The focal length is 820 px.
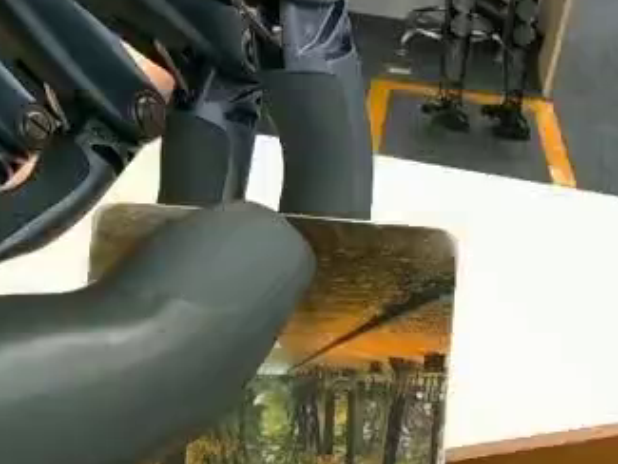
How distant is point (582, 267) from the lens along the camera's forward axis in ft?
1.536

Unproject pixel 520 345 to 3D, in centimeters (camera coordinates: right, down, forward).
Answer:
(10.3, 5.5, 41.0)

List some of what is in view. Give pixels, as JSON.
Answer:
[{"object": "card", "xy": [305, 457]}]

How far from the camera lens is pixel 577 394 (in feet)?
1.267

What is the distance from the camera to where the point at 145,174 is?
49.7cm

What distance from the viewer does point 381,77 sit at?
7.864 feet

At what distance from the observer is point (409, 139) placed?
2.080 metres

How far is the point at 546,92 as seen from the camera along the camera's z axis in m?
2.435

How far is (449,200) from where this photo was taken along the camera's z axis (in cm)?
51.4

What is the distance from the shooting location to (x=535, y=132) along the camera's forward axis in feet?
7.177
